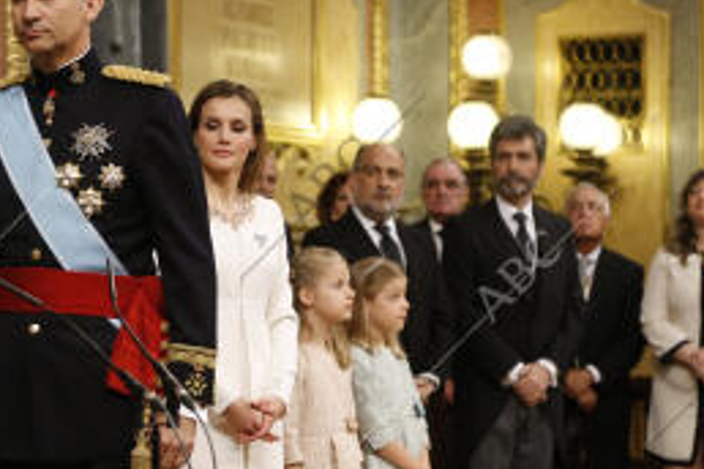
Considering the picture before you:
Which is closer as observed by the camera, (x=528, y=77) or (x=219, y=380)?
(x=219, y=380)

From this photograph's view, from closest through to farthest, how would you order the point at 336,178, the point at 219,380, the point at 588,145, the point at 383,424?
1. the point at 219,380
2. the point at 383,424
3. the point at 336,178
4. the point at 588,145

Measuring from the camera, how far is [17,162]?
412 cm

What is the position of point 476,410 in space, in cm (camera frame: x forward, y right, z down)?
(742, 40, 57)

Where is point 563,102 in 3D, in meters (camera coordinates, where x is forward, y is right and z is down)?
(12.69, 1.16, -0.72)

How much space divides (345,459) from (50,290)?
1.74 m

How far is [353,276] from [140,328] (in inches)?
85.3

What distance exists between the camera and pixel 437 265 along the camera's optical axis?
24.4 feet

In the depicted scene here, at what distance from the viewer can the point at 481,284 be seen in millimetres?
7518

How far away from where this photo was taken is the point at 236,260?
4.97m

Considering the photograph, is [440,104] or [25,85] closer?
[25,85]

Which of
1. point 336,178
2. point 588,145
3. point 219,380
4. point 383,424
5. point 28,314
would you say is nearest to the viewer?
point 28,314

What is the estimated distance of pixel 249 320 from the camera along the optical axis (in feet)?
16.3

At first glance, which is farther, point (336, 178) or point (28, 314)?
point (336, 178)

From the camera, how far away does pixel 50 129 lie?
4151mm

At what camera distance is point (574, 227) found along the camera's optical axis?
8177 millimetres

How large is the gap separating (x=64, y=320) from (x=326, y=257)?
1.62 meters

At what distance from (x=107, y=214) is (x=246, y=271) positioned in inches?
35.3

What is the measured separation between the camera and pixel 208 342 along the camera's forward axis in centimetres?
415

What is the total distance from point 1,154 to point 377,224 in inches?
124

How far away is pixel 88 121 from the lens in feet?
13.6

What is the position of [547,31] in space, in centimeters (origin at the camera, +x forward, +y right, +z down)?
(1275, 107, -112)

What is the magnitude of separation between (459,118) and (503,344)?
471 centimetres
